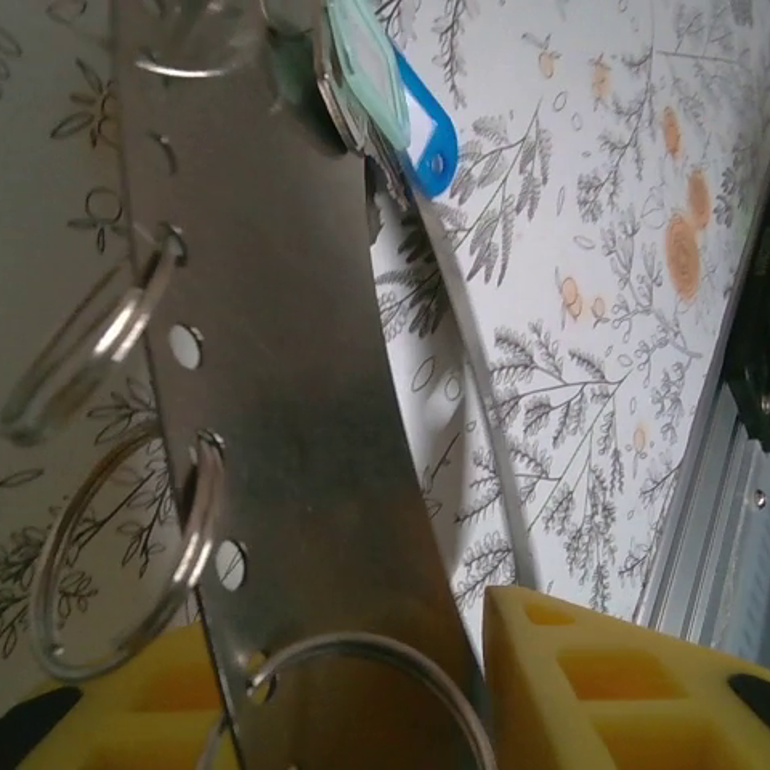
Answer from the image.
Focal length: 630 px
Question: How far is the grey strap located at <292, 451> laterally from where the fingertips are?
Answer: Left 0.015m

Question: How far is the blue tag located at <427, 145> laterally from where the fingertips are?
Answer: Right 0.006m

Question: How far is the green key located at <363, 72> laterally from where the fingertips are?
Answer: Left 0.008m

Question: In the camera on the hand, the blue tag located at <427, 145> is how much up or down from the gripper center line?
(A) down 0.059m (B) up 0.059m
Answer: (B)

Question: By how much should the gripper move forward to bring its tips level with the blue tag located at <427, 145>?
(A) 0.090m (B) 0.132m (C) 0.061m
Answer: (A)

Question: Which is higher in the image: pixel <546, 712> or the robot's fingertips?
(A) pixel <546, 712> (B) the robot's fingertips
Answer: (B)

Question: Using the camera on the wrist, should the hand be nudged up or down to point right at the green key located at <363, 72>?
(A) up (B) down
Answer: (A)

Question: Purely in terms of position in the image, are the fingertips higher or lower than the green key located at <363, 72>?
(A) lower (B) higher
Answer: (A)

